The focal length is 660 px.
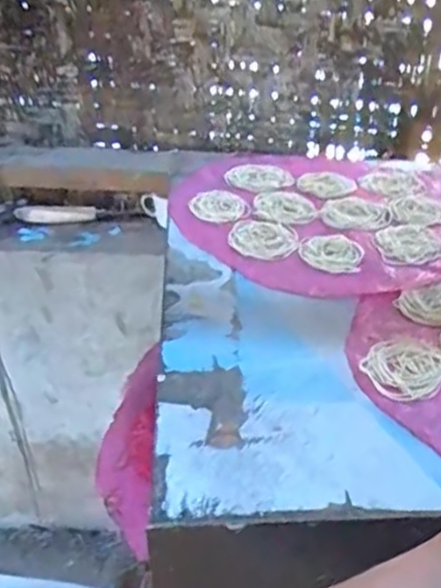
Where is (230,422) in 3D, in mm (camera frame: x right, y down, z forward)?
(8, 104, 528)

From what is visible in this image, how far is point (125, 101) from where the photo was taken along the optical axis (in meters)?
1.134

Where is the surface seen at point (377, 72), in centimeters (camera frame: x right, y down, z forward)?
(25.6, -35.7, 109.1)

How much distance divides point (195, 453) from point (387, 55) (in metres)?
0.820

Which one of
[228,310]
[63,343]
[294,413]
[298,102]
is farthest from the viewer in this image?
[63,343]

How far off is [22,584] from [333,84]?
118.0cm

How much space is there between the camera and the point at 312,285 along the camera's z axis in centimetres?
68.7

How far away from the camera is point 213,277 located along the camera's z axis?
0.691m

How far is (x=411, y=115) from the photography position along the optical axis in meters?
1.116

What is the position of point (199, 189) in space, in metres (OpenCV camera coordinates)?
(-0.025, -0.127, 0.836)

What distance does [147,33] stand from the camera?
42.66 inches

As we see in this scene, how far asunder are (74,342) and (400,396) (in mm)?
803

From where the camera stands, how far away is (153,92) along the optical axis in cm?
112.9

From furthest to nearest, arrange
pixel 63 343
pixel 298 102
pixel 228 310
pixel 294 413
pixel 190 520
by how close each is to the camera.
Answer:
pixel 63 343 > pixel 298 102 > pixel 228 310 > pixel 294 413 > pixel 190 520

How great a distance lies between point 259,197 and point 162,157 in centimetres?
35.1

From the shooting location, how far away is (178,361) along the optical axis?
58.2cm

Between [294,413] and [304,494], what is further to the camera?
[294,413]

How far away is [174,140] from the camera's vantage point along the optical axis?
116.6cm

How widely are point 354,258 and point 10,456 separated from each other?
0.987 meters

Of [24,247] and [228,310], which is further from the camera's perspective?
[24,247]

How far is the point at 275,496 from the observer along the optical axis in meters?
0.468

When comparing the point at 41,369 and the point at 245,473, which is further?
the point at 41,369

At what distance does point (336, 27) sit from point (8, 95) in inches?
20.99
